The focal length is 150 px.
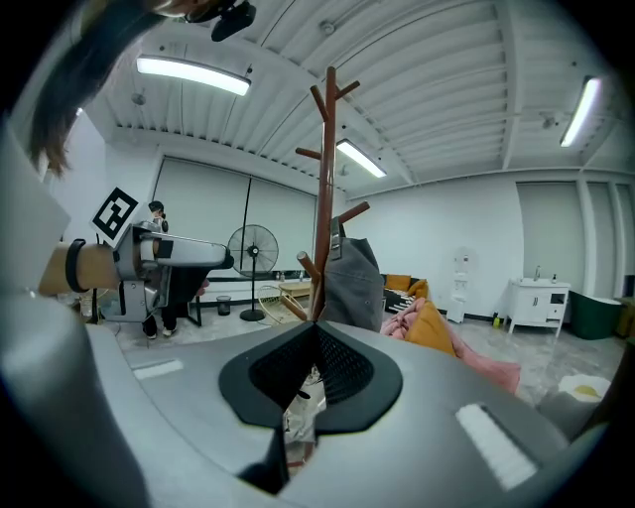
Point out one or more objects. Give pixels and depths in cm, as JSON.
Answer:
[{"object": "stand", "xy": [324, 197], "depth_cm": 30.5}]

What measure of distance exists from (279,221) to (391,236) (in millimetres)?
2538

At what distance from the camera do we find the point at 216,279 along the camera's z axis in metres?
2.25

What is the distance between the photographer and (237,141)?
6.797 feet

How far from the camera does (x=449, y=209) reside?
2264mm

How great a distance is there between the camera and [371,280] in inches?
8.81

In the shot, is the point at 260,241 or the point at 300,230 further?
the point at 300,230

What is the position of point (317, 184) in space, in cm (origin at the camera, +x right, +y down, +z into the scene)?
(-3.8, -162.3, 354.6)

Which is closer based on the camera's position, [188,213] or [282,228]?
[188,213]

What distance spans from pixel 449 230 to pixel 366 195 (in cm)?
225.0

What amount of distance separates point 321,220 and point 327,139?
207mm

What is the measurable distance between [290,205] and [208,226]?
5.770 ft

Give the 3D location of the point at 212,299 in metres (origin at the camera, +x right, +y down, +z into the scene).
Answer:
(-1.763, 0.828, 2.098)

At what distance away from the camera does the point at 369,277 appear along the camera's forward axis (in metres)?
0.23

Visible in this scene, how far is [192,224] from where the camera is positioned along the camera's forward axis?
6.944 ft

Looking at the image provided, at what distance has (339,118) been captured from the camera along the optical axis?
5.260 feet

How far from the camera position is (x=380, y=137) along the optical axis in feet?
5.95

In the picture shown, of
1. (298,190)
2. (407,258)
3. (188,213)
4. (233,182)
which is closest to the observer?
(188,213)
